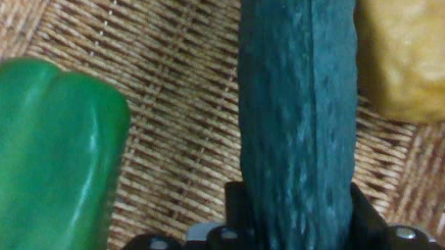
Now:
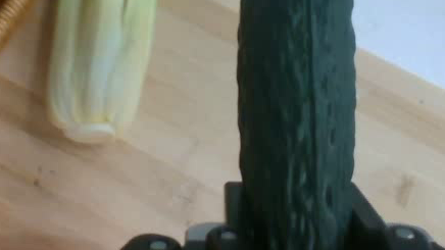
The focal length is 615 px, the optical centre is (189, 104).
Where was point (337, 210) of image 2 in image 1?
moved
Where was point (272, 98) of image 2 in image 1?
moved
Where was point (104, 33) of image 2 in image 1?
out of view
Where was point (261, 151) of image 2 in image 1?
moved
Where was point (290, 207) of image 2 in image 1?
moved
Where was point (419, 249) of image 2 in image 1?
on the gripper
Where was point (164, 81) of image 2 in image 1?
out of view
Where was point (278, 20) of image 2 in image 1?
moved
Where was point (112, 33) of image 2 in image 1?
out of view
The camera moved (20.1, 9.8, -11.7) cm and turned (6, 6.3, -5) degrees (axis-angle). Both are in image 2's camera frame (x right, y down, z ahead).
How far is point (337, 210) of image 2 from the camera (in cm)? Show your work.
In image 1: it moved, so can't triangulate
Depth by eye ~ 14.4 cm
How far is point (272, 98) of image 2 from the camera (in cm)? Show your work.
In image 1: it moved, so can't triangulate
Depth by eye ~ 14.9 cm
